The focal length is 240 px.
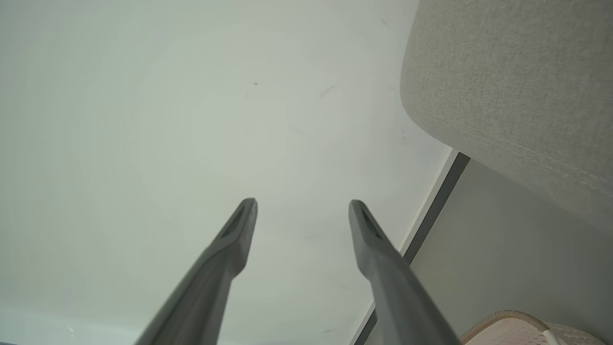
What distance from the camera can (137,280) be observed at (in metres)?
0.82

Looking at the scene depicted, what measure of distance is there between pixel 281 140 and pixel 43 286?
1.04m

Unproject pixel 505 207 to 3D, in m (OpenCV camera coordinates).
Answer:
(0.466, 0.037, 0.514)

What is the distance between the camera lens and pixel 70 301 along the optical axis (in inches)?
33.47

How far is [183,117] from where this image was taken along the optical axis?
56.4 cm

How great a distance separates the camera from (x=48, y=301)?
2.761 feet

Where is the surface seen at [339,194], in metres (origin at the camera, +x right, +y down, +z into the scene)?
(0.106, 0.011, 0.677)

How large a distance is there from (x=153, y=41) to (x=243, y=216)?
23.22 inches

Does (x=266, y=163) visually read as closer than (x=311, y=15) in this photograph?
No

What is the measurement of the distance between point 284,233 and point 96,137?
0.56 meters

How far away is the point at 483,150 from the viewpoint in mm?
246

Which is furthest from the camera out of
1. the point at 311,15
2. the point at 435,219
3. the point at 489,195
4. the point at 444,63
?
the point at 435,219

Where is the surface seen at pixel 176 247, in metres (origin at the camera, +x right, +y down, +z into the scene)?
(-0.410, 0.184, 0.755)

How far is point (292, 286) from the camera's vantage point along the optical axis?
0.85 m

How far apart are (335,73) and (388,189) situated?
1.144 feet

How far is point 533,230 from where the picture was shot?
17.61 inches

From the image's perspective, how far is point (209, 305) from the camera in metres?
0.07

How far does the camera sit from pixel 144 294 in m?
0.85

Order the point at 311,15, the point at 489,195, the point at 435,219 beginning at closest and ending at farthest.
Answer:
the point at 311,15 < the point at 489,195 < the point at 435,219

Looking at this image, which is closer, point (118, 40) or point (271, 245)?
point (118, 40)

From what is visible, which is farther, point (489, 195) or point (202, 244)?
point (202, 244)

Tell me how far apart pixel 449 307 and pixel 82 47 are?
1089 mm

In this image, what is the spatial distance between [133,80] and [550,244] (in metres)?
0.93
